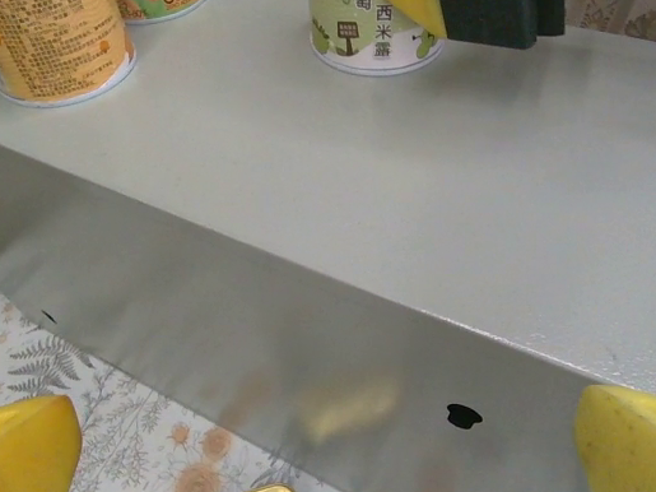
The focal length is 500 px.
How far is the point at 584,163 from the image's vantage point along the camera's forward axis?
0.685 ft

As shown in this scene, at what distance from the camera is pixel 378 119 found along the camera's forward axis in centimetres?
23.2

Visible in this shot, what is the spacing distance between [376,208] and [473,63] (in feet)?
0.37

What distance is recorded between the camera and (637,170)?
0.674 ft

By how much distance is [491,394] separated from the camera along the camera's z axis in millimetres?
190

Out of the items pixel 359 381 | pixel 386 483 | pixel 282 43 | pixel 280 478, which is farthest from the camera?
pixel 280 478

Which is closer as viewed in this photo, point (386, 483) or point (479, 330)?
point (479, 330)

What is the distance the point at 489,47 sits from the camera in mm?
264

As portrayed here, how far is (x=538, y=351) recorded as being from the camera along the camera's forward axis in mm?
159

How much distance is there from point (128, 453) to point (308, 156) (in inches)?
15.75

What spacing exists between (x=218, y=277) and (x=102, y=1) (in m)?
0.14

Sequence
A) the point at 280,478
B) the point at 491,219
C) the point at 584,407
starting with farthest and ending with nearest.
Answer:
the point at 280,478, the point at 491,219, the point at 584,407

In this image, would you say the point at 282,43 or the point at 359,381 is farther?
the point at 282,43

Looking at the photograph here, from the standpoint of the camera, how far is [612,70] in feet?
0.81

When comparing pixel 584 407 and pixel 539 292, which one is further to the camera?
pixel 539 292

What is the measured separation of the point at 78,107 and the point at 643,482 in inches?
10.39

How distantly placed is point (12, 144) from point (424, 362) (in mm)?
211

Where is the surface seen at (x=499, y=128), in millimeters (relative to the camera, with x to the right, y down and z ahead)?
(78, -54, 225)

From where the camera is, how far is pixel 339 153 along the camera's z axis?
21.8cm

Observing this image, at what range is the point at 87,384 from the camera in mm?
521

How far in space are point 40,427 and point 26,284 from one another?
1.339 ft

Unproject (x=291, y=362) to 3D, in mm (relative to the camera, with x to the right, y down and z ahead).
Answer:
(-20, 61, 263)

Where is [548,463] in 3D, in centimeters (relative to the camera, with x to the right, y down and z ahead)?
(9.3, 9.2, 21.2)
